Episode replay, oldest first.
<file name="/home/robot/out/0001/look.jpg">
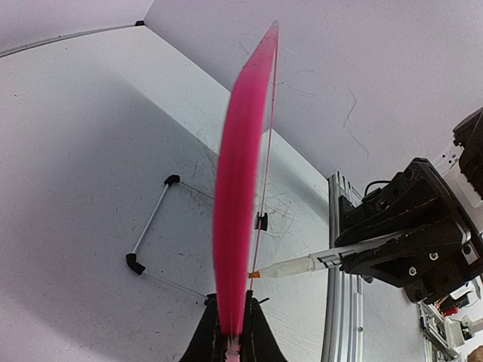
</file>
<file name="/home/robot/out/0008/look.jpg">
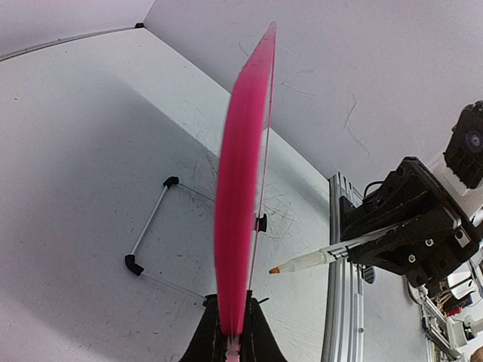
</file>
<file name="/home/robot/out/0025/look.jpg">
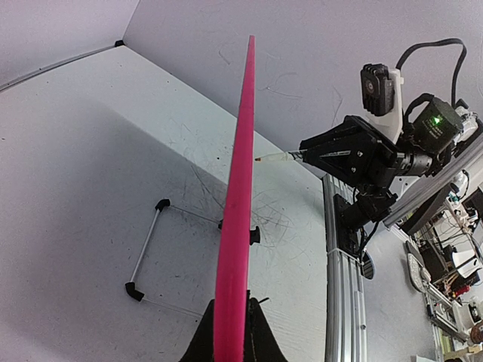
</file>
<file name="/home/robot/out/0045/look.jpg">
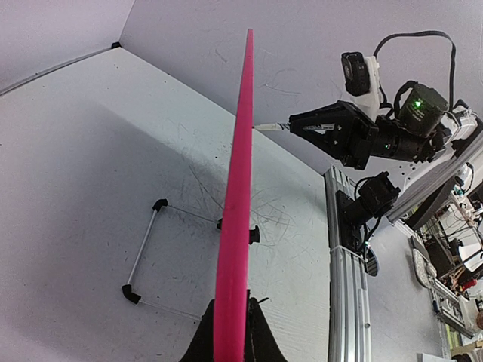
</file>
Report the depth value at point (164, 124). 49.7 cm
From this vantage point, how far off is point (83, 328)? 20.6 cm
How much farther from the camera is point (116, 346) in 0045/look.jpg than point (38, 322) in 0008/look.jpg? 5.3 cm
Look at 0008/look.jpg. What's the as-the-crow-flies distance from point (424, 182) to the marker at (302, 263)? 11.0 cm
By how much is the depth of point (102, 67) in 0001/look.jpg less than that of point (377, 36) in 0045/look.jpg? 10.3 cm
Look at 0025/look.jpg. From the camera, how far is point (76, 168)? 32.0 cm
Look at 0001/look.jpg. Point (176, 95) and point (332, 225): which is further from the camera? point (332, 225)
